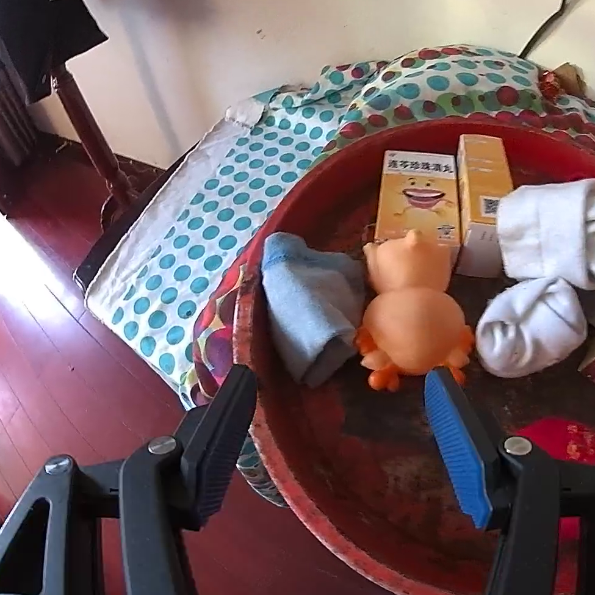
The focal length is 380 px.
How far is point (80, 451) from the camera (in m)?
0.716
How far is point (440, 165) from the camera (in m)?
0.250
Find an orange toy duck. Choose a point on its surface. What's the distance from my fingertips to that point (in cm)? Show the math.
Where the fingertips would meet: at (338, 369), depth ≈ 13.1 cm
Orange toy duck: at (414, 330), depth ≈ 17.0 cm
Ahead = object depth - fingertip depth = 17.0 - 13.1 = 3.9 cm
Right of the fingertips ≈ 3.5 cm
Down from the fingertips ≈ -0.8 cm
Distance = sqrt(ahead^2 + right^2 + down^2) = sqrt(3.9^2 + 3.5^2 + (-0.8)^2) = 5.3 cm
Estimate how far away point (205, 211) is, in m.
0.502
